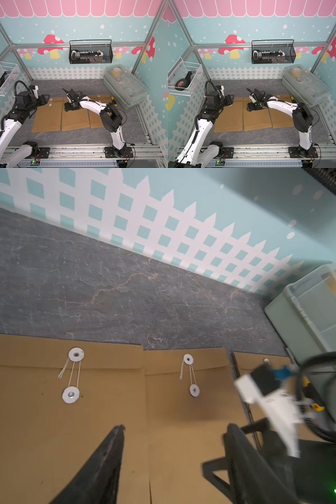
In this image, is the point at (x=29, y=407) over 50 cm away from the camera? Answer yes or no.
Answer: No
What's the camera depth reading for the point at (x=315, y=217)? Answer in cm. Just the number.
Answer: 48.4
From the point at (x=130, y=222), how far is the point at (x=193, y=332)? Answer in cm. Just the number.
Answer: 30.5
